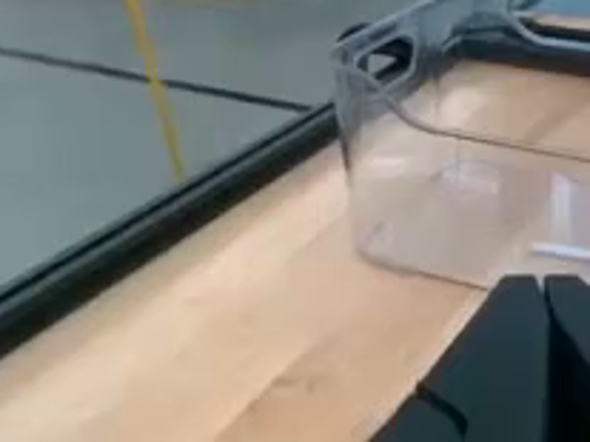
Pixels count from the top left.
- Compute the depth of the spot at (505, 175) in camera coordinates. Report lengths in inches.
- roughly 16.1 in
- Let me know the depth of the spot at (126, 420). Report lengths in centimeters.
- roughly 38.1 cm
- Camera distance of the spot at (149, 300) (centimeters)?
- roughly 45.8 cm
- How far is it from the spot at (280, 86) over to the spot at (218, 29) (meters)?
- roughly 0.783 m
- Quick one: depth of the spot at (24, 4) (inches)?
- roughly 164.1 in
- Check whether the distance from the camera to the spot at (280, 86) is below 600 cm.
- yes
